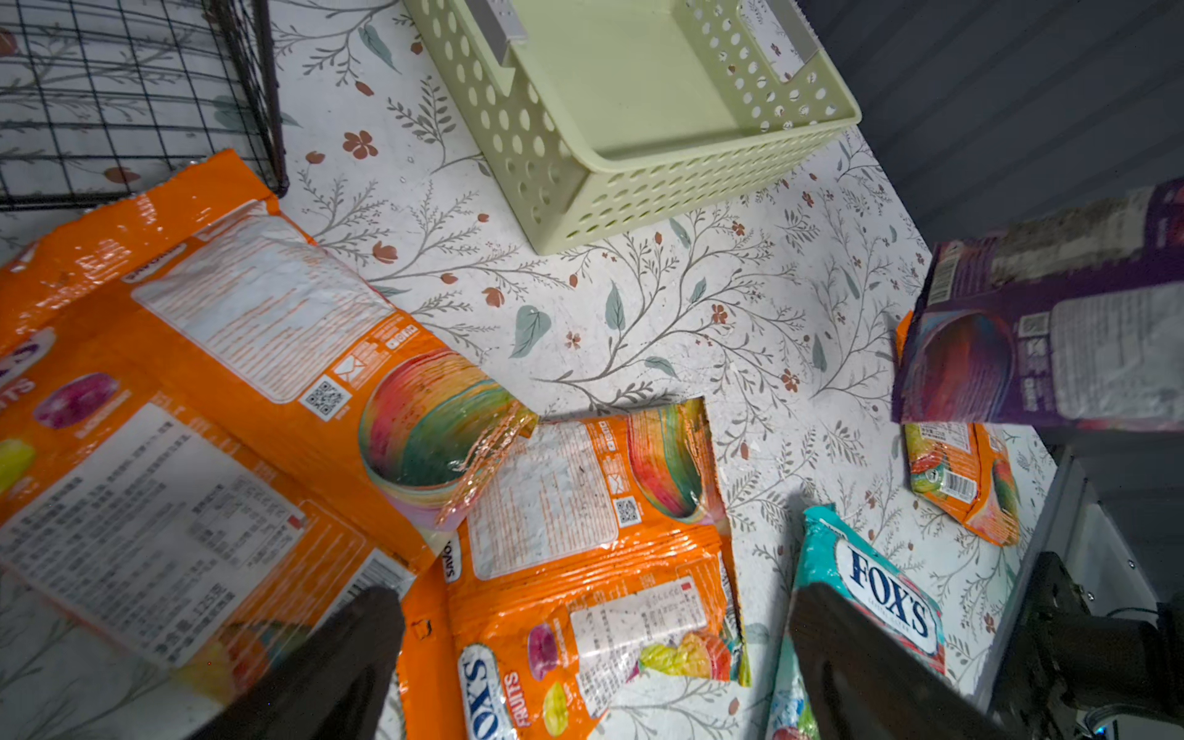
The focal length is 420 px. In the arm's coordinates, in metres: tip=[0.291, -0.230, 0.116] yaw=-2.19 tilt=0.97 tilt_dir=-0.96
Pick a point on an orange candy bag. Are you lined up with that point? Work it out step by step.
Orange candy bag: pixel (589, 556)
Going straight down, the gripper lands at: (502, 589)
Gap right in the picture ≈ 0.035 m
Gap up in the picture ≈ 0.011 m
Picture right, in the arm's axes = (cos(yaw), sin(yaw)) = (cos(-2.19), sin(-2.19)) = (-0.580, -0.814)
Picture up, in the arm's axes = (-sin(yaw), cos(yaw)) = (0.814, -0.580)
Move = gap right · picture right + gap up · picture up = 0.035 · (-0.580, -0.814) + 0.011 · (0.814, -0.580) = (-0.011, -0.035) m
New position = tip + move = (0.291, -0.230) + (-0.011, -0.035) = (0.280, -0.265) m
Length of the move = √((-0.011)² + (-0.035)²) = 0.037 m
Lined up (within 0.02 m)? 0.037 ≥ 0.02, so no
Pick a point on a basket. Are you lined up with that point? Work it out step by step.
Basket: pixel (631, 111)
Going straight down, the gripper lands at: (502, 589)
Gap right in the picture ≈ 0.077 m
Gap up in the picture ≈ 0.308 m
Picture right, in the arm's axes = (cos(yaw), sin(yaw)) = (cos(-2.19), sin(-2.19)) = (-0.580, -0.814)
Picture up, in the arm's axes = (-sin(yaw), cos(yaw)) = (0.814, -0.580)
Move = gap right · picture right + gap up · picture up = 0.077 · (-0.580, -0.814) + 0.308 · (0.814, -0.580) = (0.206, -0.241) m
New position = tip + move = (0.291, -0.230) + (0.206, -0.241) = (0.497, -0.471) m
Length of the move = √(0.206² + (-0.241)²) = 0.317 m
Lined up (within 0.02 m)? 0.317 ≥ 0.02, so no
